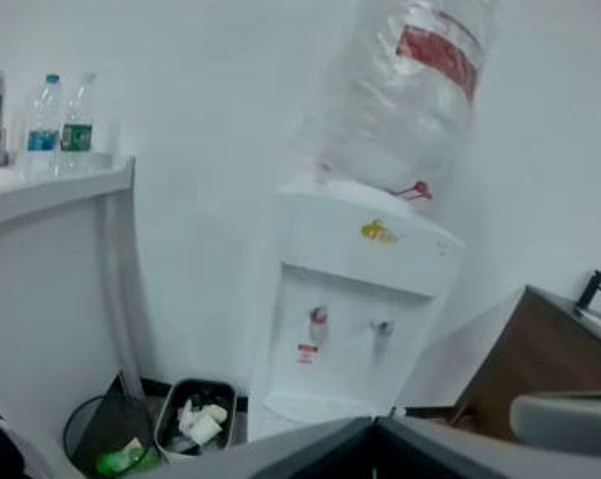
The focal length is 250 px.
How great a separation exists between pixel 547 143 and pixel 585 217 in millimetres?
357

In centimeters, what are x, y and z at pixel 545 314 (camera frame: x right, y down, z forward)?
(78.1, 20.5, 52.5)

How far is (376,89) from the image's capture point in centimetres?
32.5

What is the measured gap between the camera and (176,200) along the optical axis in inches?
22.26

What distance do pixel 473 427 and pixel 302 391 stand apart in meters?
0.994

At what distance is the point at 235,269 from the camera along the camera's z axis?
0.607 metres

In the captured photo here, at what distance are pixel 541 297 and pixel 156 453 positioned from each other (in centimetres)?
124.6

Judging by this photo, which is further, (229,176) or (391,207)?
(229,176)

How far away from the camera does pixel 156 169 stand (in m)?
0.547

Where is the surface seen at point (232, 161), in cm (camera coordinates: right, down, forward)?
(-14.5, -16.5, 54.2)

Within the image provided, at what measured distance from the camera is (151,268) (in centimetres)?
60.8

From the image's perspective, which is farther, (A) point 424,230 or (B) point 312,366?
(B) point 312,366

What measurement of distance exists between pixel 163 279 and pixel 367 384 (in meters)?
0.547

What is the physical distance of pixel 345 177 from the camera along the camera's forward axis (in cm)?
38.5

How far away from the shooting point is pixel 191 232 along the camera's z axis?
0.584 metres

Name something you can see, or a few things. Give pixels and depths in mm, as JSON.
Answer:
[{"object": "dispenser", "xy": [352, 310], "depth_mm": 376}]

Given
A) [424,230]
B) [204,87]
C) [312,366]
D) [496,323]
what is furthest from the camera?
[496,323]

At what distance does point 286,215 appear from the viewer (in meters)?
0.323
